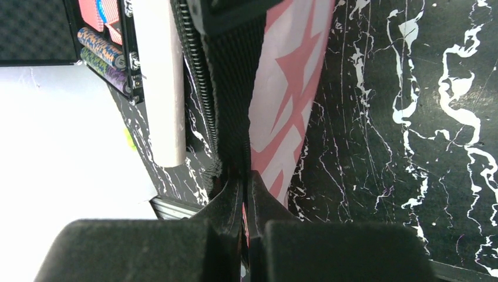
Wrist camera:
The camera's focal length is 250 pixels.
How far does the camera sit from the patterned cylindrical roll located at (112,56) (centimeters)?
48.4 cm

